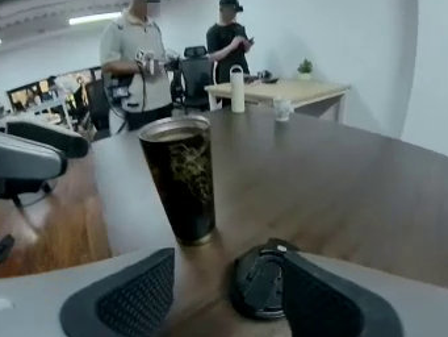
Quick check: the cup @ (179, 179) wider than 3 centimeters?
yep
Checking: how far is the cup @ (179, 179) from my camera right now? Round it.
22 centimeters
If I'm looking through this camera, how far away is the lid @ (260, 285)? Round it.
17 centimeters
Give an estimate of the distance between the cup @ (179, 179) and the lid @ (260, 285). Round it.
14 centimeters
